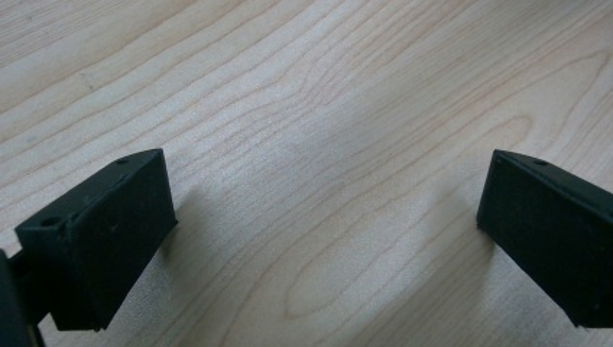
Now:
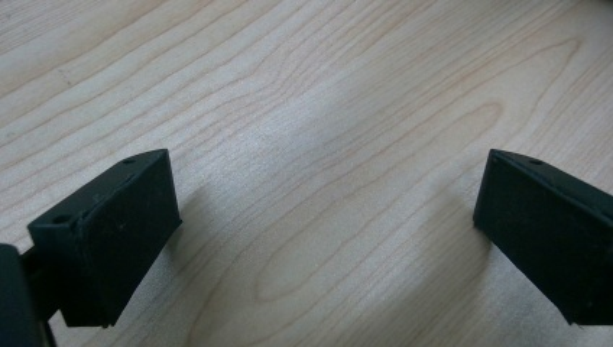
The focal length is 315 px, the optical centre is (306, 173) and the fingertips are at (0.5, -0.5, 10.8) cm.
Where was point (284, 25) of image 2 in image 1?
[309, 32]
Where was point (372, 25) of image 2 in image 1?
[398, 34]
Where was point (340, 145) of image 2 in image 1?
[369, 156]
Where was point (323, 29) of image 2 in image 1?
[349, 37]
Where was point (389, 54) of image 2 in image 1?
[417, 63]
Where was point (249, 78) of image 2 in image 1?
[275, 86]
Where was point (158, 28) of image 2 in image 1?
[181, 32]
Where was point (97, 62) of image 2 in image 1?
[120, 67]
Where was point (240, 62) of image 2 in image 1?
[266, 69]
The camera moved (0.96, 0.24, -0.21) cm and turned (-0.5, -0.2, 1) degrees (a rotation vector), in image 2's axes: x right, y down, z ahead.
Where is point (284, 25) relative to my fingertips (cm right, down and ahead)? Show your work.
Match in image 1: (309, 32)
Lens distortion: small
Corrected for the turn = (309, 32) rotated by (0.5, 0.2, -1) degrees = (308, 29)
Parallax in x = 308 − 284 = 24 px
Pixels from centre = 308 − 306 = 2 px
Depth = (focal length × move right − pixels from centre × move ahead) / parallax = (315 × 0.96 − 2 × (-0.21)) / 24 = (302.4 − (-0.42)) / 24 = 302.82 / 24 = 12.6 cm
Right of the camera = (x − centre x) × depth / focal length = (284 − 306) × 12.6 / 315 = -0.9 cm
Down from the camera = (y − centre y) × depth / focal length = (25 − 173) × 12.6 / 315 = -5.9 cm
Offset = (right, down, depth) − fingertips = (-0.9, -5.9, 12.6) − (0.5, -0.5, 10.8) = (-1.4, -5.4, 1.8) cm
Is that point where the fingertips would close? no
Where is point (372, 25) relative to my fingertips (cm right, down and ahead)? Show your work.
Match in image 1: (398, 34)
Lens distortion: small
Corrected for the turn = (398, 34) rotated by (0.5, 0.2, -1) degrees = (397, 29)
Parallax in x = 397 − 372 = 25 px
Pixels from centre = 397 − 306 = 91 px
Depth = (focal length × move right − pixels from centre × move ahead) / parallax = (315 × 0.96 − 91 × (-0.21)) / 25 = (302.4 − (-19.11)) / 25 = 321.51 / 25 = 12.9 cm
Right of the camera = (x − centre x) × depth / focal length = (372 − 306) × 12.9 / 315 = 2.7 cm
Down from the camera = (y − centre y) × depth / focal length = (25 − 173) × 12.9 / 315 = -6.1 cm
Offset = (right, down, depth) − fingertips = (2.7, -6.1, 12.9) − (0.5, -0.5, 10.8) = (2.2, -5.6, 2.1) cm
Is that point where the fingertips would close? no
